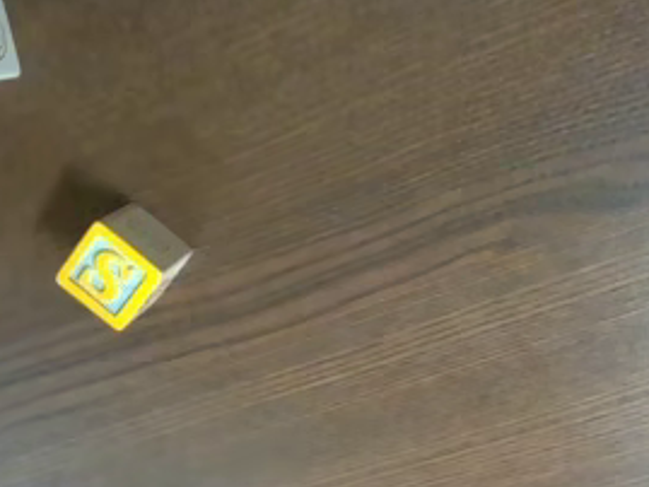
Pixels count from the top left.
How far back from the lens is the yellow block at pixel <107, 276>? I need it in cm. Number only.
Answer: 28.0
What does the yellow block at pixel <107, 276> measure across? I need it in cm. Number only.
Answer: 3.1
